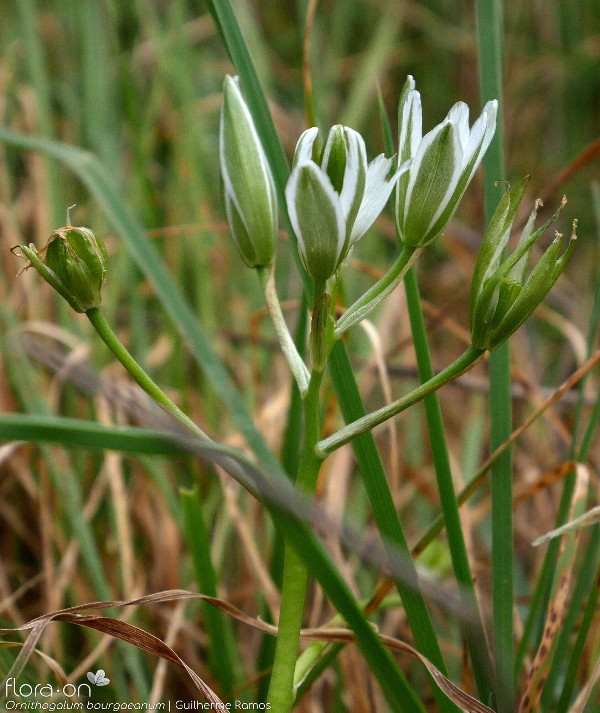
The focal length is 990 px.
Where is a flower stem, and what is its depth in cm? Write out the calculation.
Position in the image: (399, 403)
Opposite edges: (317, 452), (483, 351)
Span in the image = √((483 - 317)² + (452 - 351)²) = 194 px
True span ≈ 2.0 cm
Depth = focal length · true span / span in the image = 990 · 2.0 / 194 = 10.2 cm
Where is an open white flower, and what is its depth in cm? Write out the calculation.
Position in the image: (436, 164)
Opposite edges: (414, 245), (459, 101)
Span in the image = √((459 - 414)² + (245 - 101)²) = 151 px
True span ≈ 1.5 cm
Depth = focal length · true span / span in the image = 990 · 1.5 / 151 = 9.8 cm
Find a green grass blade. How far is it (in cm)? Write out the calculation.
Position in the image: (443, 469)
Opposite edges: (379, 97), (486, 700)
Span in the image = √((486 - 379)² + (700 - 97)²) = 612 px
True span ≈ 7.4 cm
Depth = focal length · true span / span in the image = 990 · 7.4 / 612 = 12.0 cm
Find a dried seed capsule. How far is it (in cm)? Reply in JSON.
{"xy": [72, 265], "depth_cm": 9.8}
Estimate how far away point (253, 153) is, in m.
0.10
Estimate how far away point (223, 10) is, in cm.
12.0
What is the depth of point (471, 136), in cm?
10.1
